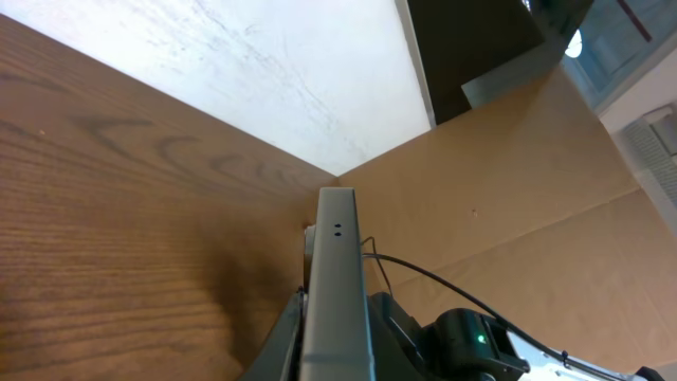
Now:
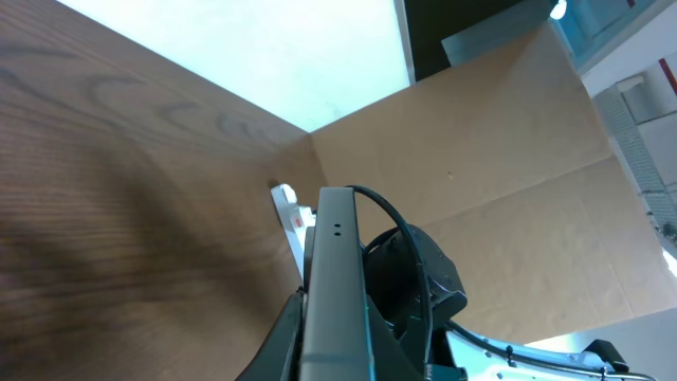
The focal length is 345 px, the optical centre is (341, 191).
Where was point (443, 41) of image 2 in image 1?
[463, 86]
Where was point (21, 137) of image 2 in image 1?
[117, 190]
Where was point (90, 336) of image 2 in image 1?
[164, 355]
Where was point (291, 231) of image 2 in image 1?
hidden
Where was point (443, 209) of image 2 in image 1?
[470, 246]
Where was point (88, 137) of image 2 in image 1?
[161, 188]
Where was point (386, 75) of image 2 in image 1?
[407, 120]
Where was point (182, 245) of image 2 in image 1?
[232, 280]
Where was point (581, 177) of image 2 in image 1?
[608, 211]
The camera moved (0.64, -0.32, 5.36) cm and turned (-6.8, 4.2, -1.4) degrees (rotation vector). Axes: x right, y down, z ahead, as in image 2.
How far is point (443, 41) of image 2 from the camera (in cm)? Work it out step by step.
In image 1: (463, 86)
Lens distortion: small
With the camera's turn undone = (463, 86) rotated by (6.8, -4.2, 1.4) degrees = (443, 45)
Shift in y = 45 - 41 = 4 px, too small to triangulate
Estimated depth ≈ 98.1 cm
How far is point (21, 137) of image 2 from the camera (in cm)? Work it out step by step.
In image 1: (117, 190)
Lens distortion: small
With the camera's turn undone = (117, 190) rotated by (6.8, -4.2, 1.4) degrees = (78, 142)
Shift in x = 78 - 21 = 57 px
Pixels from centre = 78 - 341 = -263 px
Depth = (focal length · move right - pixels from centre · move ahead) / shift = (345 · 0.64 - (-263) · 5.36) / 57 = (220.8 - (-1409.68)) / 57 = 1630.48 / 57 = 28.6 cm
